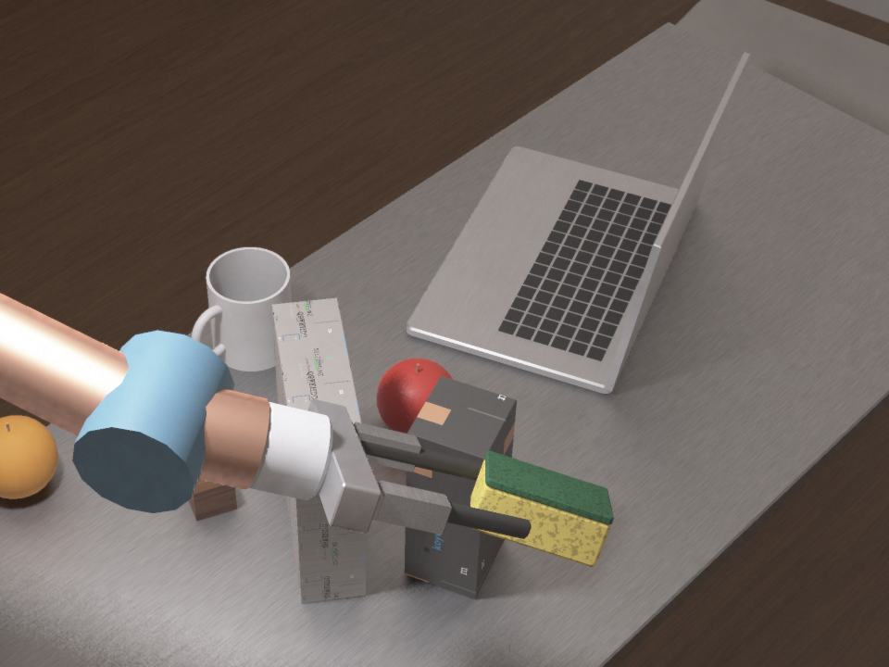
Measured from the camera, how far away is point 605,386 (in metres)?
1.65

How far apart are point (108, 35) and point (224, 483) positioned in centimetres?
244.6

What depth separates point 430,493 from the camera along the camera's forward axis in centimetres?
113.0

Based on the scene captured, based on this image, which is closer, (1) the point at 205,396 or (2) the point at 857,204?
(1) the point at 205,396

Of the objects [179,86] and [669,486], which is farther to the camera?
[179,86]

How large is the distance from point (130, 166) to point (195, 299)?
391 millimetres

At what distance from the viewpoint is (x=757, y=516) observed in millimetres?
1553

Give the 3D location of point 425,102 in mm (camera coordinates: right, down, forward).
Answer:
(-37, -454, 3271)

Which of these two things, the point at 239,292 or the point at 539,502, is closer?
the point at 539,502

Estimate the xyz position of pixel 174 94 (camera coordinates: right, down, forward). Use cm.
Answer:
(-53.0, -46.8, 326.4)

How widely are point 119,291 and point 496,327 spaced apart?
131.4 centimetres

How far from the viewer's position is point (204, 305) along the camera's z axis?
9.335 feet

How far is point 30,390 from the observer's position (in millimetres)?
1098

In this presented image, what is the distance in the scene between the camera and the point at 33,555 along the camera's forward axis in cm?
149.5

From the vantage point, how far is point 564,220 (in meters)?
1.82

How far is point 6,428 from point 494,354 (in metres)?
0.48

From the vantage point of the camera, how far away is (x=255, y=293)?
5.569ft

